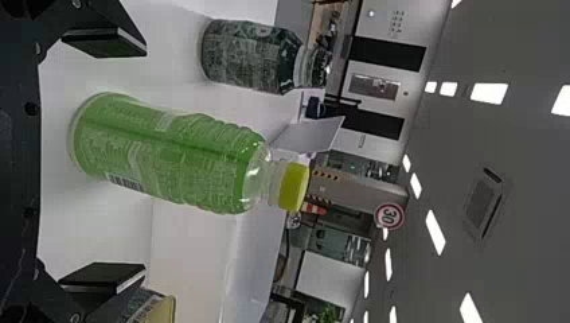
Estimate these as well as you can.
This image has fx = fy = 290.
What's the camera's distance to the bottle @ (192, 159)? 6.6 inches
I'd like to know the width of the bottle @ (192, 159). 2.3 inches
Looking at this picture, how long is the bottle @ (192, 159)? 6.1 inches
